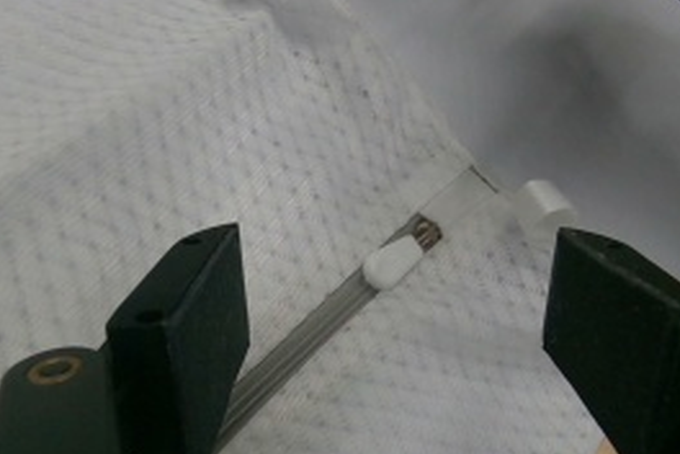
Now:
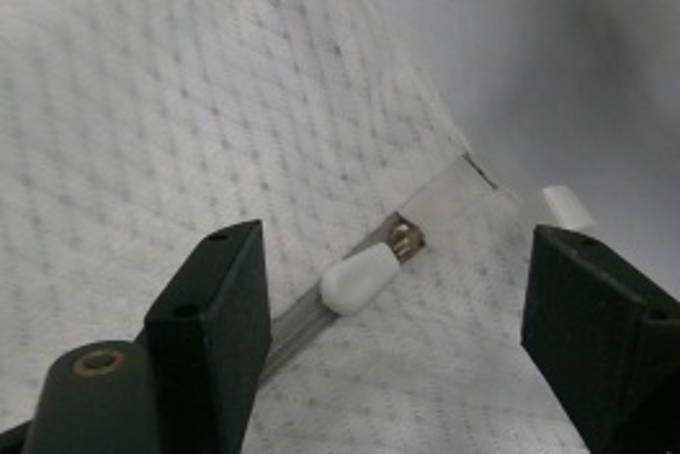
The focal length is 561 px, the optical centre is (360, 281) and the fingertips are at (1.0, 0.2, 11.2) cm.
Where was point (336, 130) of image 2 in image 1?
[367, 153]
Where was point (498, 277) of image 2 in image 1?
[502, 258]
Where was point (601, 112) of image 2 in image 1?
[584, 129]
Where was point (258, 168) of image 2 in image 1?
[311, 184]
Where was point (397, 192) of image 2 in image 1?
[418, 197]
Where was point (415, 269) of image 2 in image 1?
[435, 255]
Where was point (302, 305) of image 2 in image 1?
[349, 283]
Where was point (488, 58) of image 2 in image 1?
[485, 91]
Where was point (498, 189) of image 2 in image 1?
[498, 192]
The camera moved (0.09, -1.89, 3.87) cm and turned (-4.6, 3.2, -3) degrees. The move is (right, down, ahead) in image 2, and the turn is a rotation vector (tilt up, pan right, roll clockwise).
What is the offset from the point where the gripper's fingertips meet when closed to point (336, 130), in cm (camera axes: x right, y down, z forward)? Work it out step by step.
Same point in image 1: (367, 153)
Lens distortion: small
Without the rotation = (367, 153) rotated by (4.6, -3.2, 3) degrees = (344, 104)
Disparity in y = 104 - 130 = -26 px
Pixels from centre = 104 - 281 = -177 px
Depth = (focal length * move down - pixels from centre * move ahead) / disparity = (561 * (-1.89) - (-177) * 3.87) / (-26) = (-1060.29 - (-684.99)) / (-26) = -375.3 / (-26) = 14.4 cm
Right of the camera = (x - centre x) * depth / focal length = (336 - 360) * 14.4 / 561 = -0.6 cm
Down from the camera = (y - centre y) * depth / focal length = (130 - 281) * 14.4 / 561 = -3.9 cm
Offset = (right, down, depth) - fingertips = (-0.6, -3.9, 14.4) - (1.0, 0.2, 11.2) = (-1.6, -4.1, 3.2) cm
Between the fingers? no
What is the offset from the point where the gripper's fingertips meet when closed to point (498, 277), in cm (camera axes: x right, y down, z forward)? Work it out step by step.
Same point in image 1: (502, 258)
Lens distortion: small
Without the rotation = (502, 258) rotated by (4.6, -3.2, 3) degrees = (472, 220)
Disparity in y = 220 - 277 = -57 px
Pixels from centre = 220 - 281 = -61 px
Depth = (focal length * move down - pixels from centre * move ahead) / disparity = (561 * (-1.89) - (-61) * 3.87) / (-57) = (-1060.29 - (-236.07)) / (-57) = -824.22 / (-57) = 14.5 cm
Right of the camera = (x - centre x) * depth / focal length = (498 - 360) * 14.5 / 561 = 3.6 cm
Down from the camera = (y - centre y) * depth / focal length = (277 - 281) * 14.5 / 561 = -0.1 cm
Offset = (right, down, depth) - fingertips = (3.6, -0.1, 14.5) - (1.0, 0.2, 11.2) = (2.6, -0.3, 3.3) cm
Between the fingers? no
